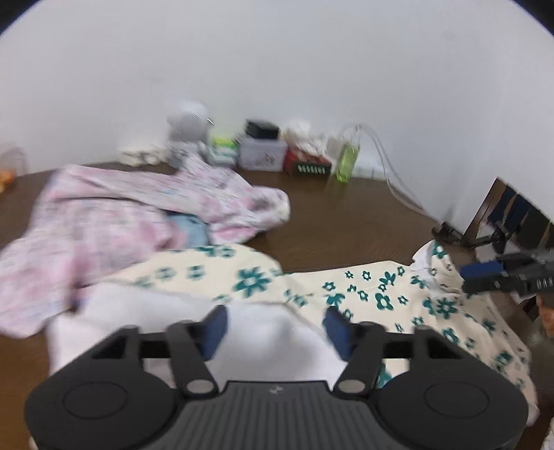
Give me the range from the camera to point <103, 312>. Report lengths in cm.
18.4
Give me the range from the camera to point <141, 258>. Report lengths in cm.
23.3
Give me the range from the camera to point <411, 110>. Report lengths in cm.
63.2
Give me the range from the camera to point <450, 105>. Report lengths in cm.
64.9
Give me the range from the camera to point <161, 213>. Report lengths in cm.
27.6
